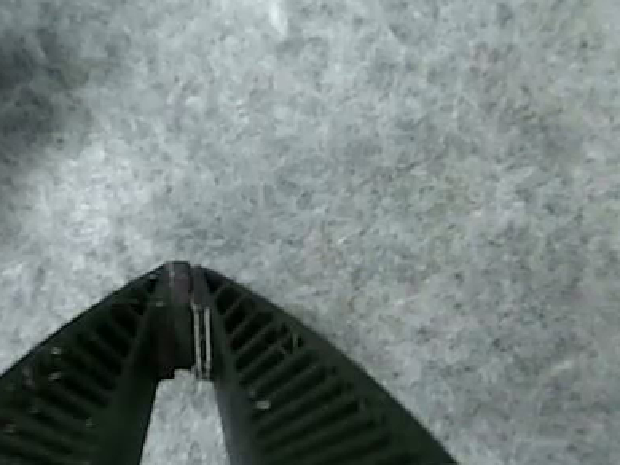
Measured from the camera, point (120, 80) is 0.115 metres away.
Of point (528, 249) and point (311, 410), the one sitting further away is point (528, 249).
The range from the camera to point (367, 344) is 0.130 metres.
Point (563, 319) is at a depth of 0.132 metres.
